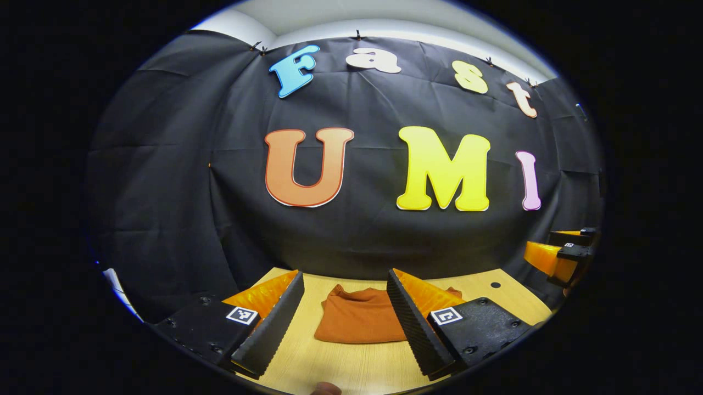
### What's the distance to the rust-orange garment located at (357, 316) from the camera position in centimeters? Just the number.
44.5

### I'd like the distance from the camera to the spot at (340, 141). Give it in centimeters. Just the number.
53.6

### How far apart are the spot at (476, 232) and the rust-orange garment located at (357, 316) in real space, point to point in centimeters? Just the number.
53.3

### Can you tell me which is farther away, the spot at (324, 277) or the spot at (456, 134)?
spot at (324, 277)

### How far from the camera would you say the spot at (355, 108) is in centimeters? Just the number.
52.8

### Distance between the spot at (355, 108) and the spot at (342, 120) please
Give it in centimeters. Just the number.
7.1

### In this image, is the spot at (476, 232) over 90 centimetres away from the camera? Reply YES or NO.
NO

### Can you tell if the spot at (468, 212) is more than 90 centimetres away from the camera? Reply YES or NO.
NO

